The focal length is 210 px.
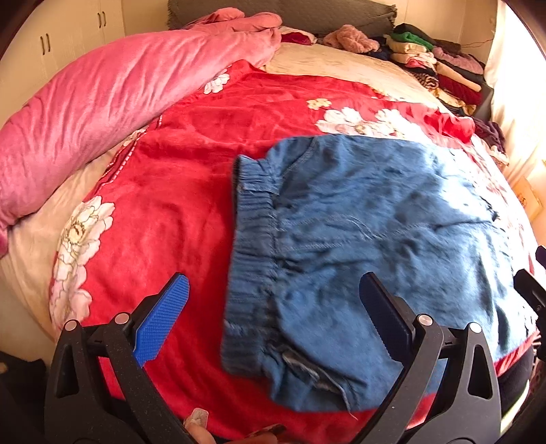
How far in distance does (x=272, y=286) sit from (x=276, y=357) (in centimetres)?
5.5

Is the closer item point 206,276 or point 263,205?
point 206,276

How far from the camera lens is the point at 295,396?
0.111 m

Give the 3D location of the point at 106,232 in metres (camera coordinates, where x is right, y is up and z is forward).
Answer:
(-0.191, -0.016, 0.187)

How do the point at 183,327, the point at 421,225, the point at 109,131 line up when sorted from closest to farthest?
1. the point at 183,327
2. the point at 421,225
3. the point at 109,131

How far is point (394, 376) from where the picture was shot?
11.9 cm

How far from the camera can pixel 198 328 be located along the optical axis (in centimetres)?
15.0

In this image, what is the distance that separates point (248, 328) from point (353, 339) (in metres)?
0.083

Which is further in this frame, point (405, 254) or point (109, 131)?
point (109, 131)

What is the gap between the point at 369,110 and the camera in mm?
364

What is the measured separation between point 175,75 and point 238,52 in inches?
10.88

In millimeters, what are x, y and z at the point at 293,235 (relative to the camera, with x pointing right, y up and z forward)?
(18, -15, 180)

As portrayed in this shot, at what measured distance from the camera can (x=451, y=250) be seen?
0.182 meters

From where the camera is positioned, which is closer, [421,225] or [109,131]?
[421,225]

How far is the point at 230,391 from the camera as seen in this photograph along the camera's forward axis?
123 mm

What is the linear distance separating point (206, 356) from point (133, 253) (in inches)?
4.84

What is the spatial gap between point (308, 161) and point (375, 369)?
230 millimetres

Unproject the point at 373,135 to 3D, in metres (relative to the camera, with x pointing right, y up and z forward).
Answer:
(0.171, 0.141, 0.309)

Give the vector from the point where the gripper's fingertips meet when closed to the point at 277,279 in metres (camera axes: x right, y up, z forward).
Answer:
(0.004, -0.013, 0.028)

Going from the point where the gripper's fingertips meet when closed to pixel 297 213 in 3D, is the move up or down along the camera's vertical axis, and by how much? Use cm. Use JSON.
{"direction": "up", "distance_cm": 3.9}

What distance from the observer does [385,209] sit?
216 mm

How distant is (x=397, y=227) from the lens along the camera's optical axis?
19.7cm

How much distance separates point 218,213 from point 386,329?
0.182m

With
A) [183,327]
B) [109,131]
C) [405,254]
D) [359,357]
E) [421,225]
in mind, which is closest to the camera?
[359,357]

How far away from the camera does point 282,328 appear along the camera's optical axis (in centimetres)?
13.2

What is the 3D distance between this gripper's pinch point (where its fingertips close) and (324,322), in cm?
6.3

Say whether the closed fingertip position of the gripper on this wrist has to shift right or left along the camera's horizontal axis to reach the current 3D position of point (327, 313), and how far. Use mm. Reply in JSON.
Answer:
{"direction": "right", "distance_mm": 44}
